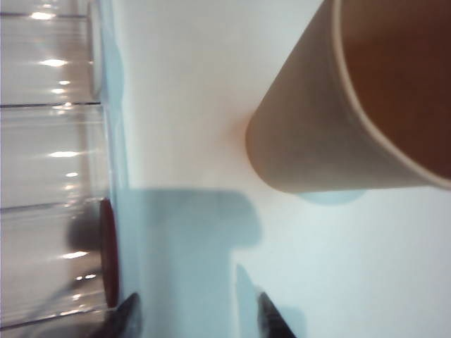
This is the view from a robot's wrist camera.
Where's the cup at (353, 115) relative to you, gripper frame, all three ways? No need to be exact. right by 1 inch; up by 2 inches; forward by 0 inches
